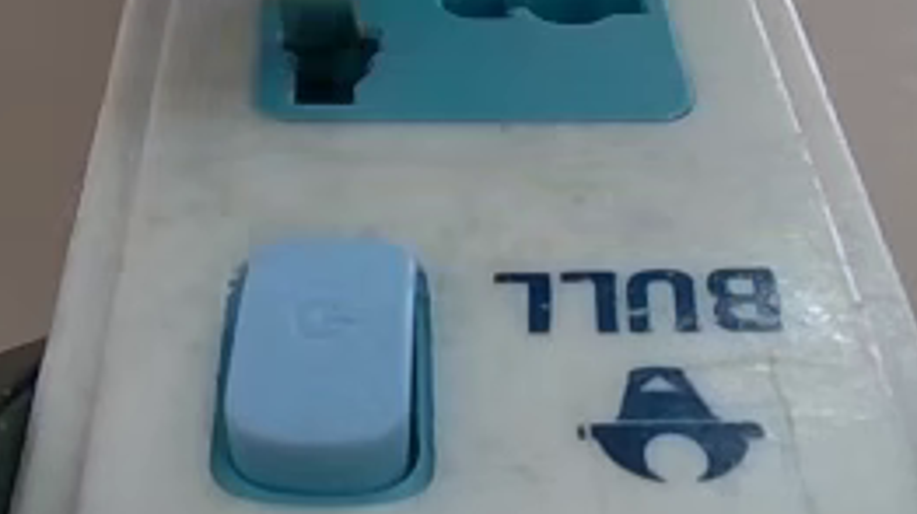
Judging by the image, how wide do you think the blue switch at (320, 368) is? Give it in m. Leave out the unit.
0.011
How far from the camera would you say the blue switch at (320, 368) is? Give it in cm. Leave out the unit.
7.9
